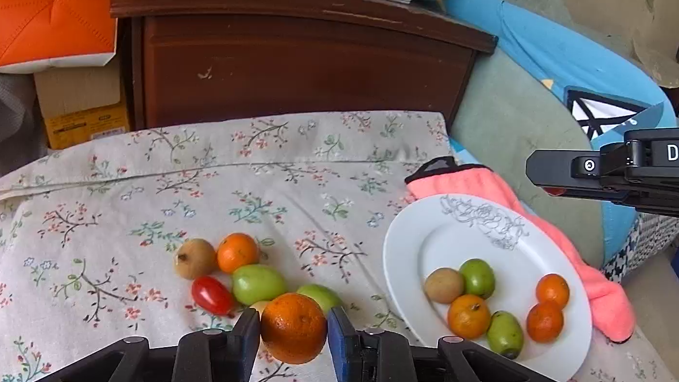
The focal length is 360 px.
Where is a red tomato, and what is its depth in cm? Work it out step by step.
Pixel: (212, 295)
Edges: (193, 281), (232, 311)
Apparent size = √((232 - 193)² + (311 - 281)²) = 49 px
Actual size ≈ 3.2 cm
Depth = focal length × actual size / apparent size = 360 × 3.2 / 49 = 23.5 cm
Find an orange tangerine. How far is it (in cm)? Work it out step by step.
Pixel: (293, 334)
Edges: (294, 292), (294, 364)
Apparent size = 364 - 292 = 72 px
Actual size ≈ 3.0 cm
Depth = focal length × actual size / apparent size = 360 × 3.0 / 72 = 15.0 cm
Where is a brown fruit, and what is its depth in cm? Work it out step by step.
Pixel: (195, 258)
Edges: (173, 265), (216, 251)
Apparent size = √((216 - 173)² + (265 - 251)²) = 45 px
Actual size ≈ 3.0 cm
Depth = focal length × actual size / apparent size = 360 × 3.0 / 45 = 24.0 cm
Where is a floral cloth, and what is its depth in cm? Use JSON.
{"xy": [102, 233], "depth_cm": 26.0}
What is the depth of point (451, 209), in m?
0.322
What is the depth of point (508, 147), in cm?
44.5
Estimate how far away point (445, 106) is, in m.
0.493
